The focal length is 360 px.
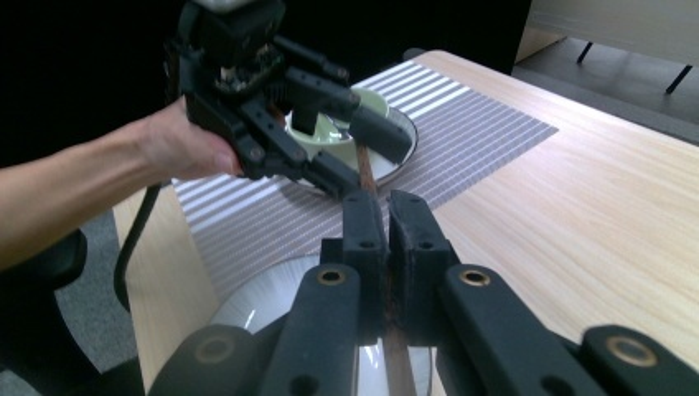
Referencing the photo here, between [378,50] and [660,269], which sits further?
[378,50]

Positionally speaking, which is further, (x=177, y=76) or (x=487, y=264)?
(x=487, y=264)

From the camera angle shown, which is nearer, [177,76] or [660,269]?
[177,76]

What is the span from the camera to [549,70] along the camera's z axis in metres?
1.802

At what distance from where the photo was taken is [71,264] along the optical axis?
381 mm

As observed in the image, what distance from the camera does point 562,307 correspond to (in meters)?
0.295

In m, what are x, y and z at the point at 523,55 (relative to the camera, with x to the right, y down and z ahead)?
(0.929, -0.750, 1.891)

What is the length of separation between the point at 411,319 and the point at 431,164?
0.384m

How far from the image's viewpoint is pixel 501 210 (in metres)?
0.377

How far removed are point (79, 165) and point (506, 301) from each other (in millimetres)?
301

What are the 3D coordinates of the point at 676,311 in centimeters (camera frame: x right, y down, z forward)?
(25.8, 9.0, 28.0)

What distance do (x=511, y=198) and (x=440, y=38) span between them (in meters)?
1.513

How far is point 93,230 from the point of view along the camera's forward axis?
1.474 m

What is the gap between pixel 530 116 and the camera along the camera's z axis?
0.484 meters

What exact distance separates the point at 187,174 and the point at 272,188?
0.616ft

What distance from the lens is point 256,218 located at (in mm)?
424

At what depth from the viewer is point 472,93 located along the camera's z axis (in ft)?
1.789
